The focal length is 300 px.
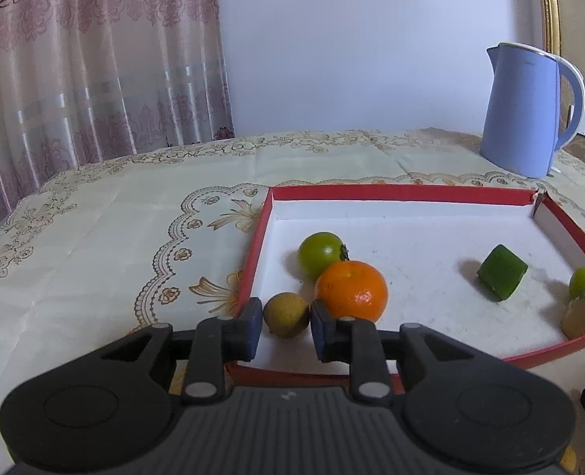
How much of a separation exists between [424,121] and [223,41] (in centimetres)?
87.1

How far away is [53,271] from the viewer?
0.232m

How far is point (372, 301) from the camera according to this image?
0.526 ft

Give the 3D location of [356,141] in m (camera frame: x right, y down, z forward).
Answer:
(0.113, -0.168, 0.495)

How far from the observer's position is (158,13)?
0.743m

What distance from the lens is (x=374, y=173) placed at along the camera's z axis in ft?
1.241

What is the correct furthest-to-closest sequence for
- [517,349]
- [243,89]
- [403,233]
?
[243,89] → [403,233] → [517,349]

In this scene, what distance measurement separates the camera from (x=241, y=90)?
1117 millimetres

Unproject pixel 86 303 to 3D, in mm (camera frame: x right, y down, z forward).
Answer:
(-172, 56, 199)

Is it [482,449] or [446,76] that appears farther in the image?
[446,76]

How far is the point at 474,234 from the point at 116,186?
478mm

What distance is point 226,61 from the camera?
41.74 inches

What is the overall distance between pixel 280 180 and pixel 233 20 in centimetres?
100.6

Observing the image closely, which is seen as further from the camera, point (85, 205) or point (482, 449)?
point (85, 205)

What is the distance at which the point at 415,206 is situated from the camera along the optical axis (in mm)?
273

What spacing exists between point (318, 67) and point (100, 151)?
2.676 ft

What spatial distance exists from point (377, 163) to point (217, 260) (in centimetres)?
27.9

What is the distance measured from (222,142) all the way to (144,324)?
42.6cm

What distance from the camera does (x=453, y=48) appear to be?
2.505ft

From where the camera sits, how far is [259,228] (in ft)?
0.718

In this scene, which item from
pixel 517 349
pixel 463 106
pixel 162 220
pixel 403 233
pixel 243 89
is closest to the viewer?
pixel 517 349

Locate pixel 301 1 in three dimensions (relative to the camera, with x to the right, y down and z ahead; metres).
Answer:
(0.036, -0.867, 0.832)

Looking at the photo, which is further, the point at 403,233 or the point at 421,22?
the point at 421,22
